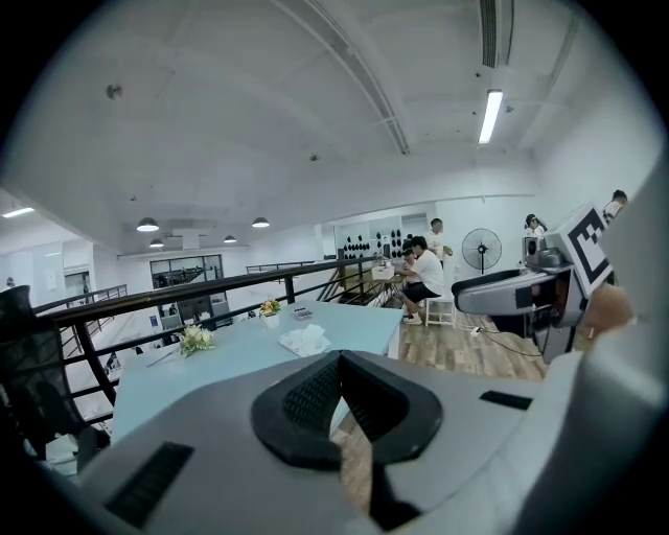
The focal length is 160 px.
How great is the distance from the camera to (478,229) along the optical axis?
97.52 inches

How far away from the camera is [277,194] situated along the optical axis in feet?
15.40

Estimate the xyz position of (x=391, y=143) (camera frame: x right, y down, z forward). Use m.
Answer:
(1.198, -2.844, 2.853)

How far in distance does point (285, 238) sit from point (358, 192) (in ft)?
9.66

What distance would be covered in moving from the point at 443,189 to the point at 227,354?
13.386ft

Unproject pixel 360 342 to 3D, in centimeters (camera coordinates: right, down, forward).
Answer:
(8.5, 27.3, 56.8)

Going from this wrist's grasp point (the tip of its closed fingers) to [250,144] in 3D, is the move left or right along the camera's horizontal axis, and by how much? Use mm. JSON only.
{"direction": "left", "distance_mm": 1739}

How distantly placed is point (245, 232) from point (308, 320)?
652.9 centimetres

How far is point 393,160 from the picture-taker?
10.324ft

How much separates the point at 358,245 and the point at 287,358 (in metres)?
5.70

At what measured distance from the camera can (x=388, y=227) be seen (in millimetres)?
5326

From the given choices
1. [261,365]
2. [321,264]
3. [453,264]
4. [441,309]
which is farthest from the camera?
[453,264]

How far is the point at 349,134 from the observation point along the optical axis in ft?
8.42

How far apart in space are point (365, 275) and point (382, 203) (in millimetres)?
2022

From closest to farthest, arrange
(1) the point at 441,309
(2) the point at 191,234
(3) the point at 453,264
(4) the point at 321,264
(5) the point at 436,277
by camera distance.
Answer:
1. (4) the point at 321,264
2. (5) the point at 436,277
3. (1) the point at 441,309
4. (3) the point at 453,264
5. (2) the point at 191,234

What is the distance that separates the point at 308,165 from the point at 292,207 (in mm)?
1500

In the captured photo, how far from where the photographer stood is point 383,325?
694mm

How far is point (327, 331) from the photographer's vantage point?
26.63 inches

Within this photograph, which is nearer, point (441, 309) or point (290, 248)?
point (441, 309)

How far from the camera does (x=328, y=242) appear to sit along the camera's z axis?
5.68m

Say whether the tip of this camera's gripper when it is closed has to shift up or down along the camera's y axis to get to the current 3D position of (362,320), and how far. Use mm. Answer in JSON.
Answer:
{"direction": "down", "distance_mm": 197}

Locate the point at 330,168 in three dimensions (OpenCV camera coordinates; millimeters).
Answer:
(-185, -2774, 3831)

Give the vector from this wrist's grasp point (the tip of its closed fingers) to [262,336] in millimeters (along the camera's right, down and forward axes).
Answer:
(-343, 244, 530)

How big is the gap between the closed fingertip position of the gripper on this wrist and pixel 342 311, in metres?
0.84

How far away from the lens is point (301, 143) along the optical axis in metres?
2.70

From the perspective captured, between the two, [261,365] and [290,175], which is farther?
[290,175]

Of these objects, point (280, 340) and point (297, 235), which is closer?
point (280, 340)
